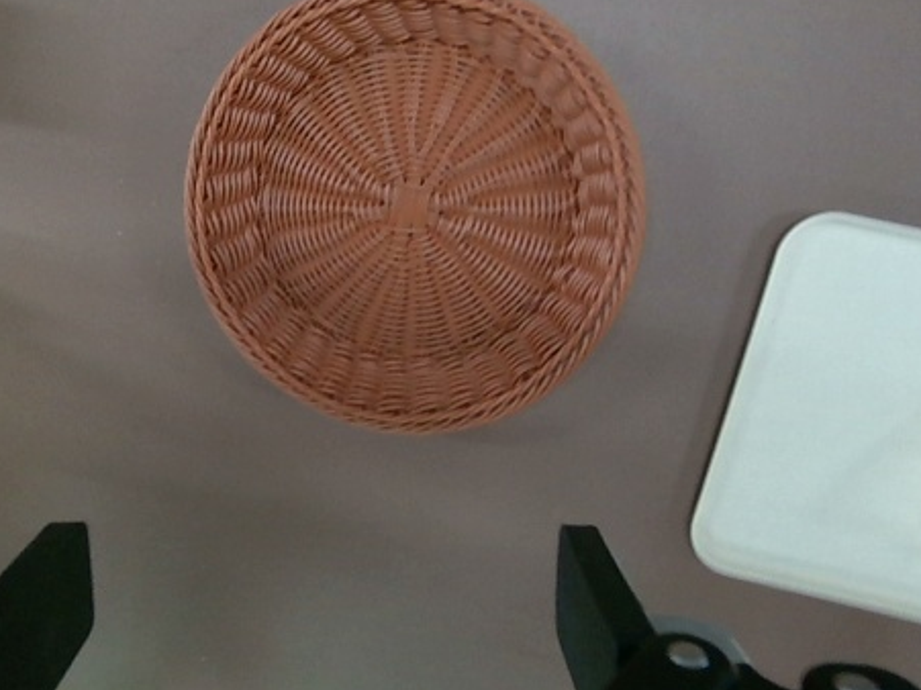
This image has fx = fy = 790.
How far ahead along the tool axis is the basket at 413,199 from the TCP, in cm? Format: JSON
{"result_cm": 38.8}
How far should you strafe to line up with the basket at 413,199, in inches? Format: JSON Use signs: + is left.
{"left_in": -1.2}
